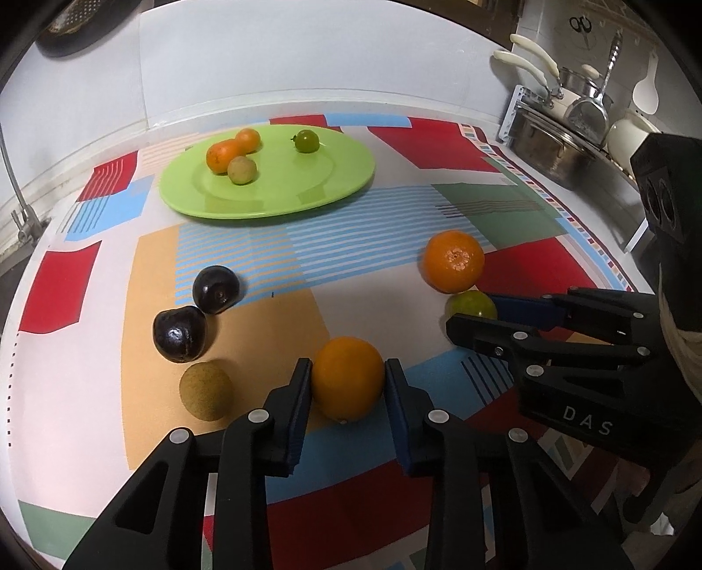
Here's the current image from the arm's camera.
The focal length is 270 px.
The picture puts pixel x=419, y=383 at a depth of 13.2 cm.
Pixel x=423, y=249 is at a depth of 19.8 cm.
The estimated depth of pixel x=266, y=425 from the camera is 7.4 cm.
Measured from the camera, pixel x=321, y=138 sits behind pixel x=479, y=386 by 15.1 cm.
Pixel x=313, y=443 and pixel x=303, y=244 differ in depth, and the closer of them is pixel x=313, y=443.
